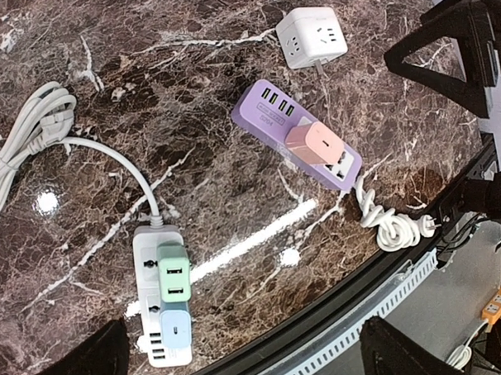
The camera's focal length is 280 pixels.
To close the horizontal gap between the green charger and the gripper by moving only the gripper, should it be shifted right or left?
left
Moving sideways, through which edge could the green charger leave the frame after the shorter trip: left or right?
left
